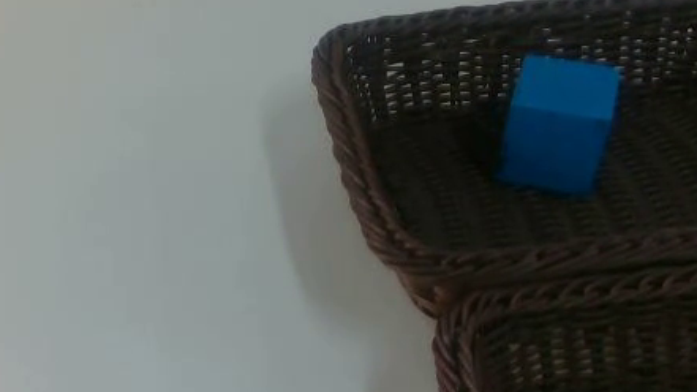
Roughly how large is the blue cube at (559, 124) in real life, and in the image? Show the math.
Real size ≈ 6.8 cm
Edges: (548, 189), (571, 60)
Apparent size = √((571 − 548)² + (189 − 60)²) = 131 px
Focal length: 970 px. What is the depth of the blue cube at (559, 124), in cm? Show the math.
Distance from the camera = focal length × real size ÷ apparent size = 970 × 6.8 ÷ 131 = 50.4 cm
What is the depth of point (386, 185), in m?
0.54
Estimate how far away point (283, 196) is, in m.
0.55
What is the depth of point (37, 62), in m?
0.64
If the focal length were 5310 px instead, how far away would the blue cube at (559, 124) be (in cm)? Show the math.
Distance from the camera = focal length × real size ÷ apparent size = 5310 × 6.8 ÷ 131 = 275.6 cm
